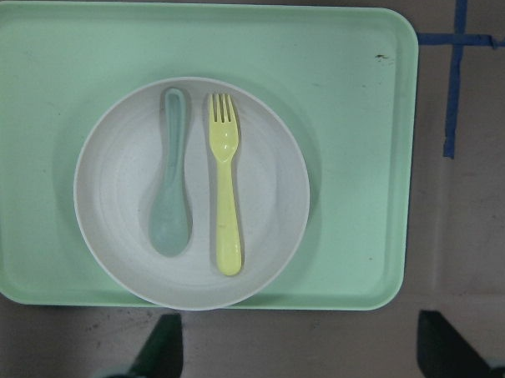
For alignment with the fork handle, the direction of travel is left.
In this image, the depth of the fork handle is roughly 299 millimeters.
